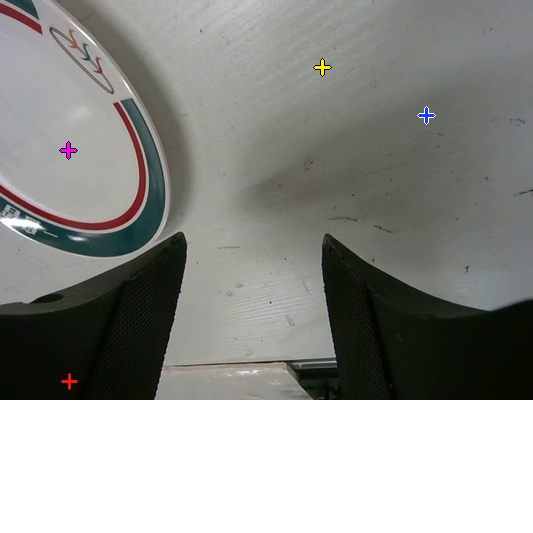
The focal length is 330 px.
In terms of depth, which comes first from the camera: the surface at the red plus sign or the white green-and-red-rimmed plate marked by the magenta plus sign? The surface at the red plus sign is closer to the camera.
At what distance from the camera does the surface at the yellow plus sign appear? 13.4 centimetres or so.
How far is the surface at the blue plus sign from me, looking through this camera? The surface at the blue plus sign sits about 13.7 centimetres away.
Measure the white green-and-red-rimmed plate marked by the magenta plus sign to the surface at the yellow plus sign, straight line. approx 15.6 centimetres
